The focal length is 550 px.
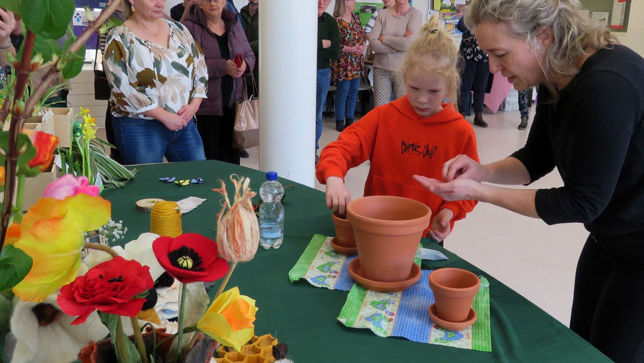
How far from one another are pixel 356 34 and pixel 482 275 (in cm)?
453

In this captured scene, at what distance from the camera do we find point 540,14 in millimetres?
1088

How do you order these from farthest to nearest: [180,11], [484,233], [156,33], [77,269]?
[180,11]
[484,233]
[156,33]
[77,269]

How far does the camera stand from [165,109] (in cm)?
258

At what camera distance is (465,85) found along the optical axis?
633 cm

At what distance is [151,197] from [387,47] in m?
4.22

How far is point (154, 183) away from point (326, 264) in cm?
90

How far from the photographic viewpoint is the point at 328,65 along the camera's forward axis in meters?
4.96

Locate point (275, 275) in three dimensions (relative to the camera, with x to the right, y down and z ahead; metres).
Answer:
(-0.10, 0.21, 1.24)

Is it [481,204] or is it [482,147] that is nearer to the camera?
[481,204]

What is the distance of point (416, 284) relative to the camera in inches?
46.7

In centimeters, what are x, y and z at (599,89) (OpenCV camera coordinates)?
(54, -18, 103)

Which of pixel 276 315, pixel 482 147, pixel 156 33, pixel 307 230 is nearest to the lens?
pixel 276 315

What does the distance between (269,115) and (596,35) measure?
193 cm

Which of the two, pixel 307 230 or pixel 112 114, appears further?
pixel 112 114

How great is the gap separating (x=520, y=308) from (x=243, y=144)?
2709 millimetres

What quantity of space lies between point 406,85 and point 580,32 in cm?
67

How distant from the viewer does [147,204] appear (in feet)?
5.40

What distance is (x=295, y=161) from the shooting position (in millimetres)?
2910

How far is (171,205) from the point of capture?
1395 mm

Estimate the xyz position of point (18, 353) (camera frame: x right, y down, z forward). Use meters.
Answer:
(-0.33, 0.19, 0.63)

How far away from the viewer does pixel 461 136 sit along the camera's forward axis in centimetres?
169

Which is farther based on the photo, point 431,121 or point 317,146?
point 317,146
